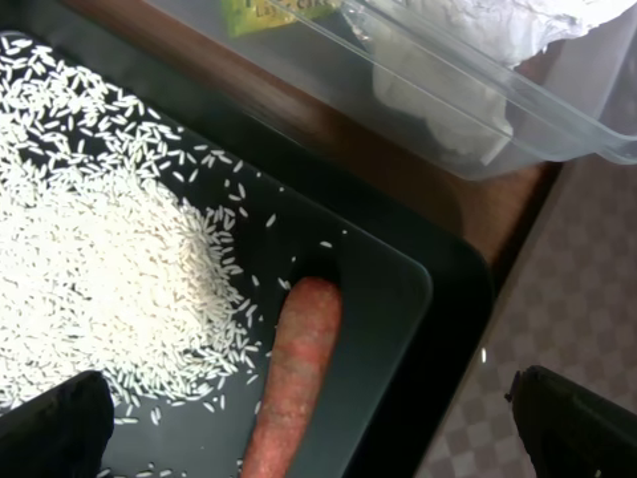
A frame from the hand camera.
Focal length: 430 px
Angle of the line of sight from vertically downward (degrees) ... 12
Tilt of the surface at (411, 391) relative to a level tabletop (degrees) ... 77
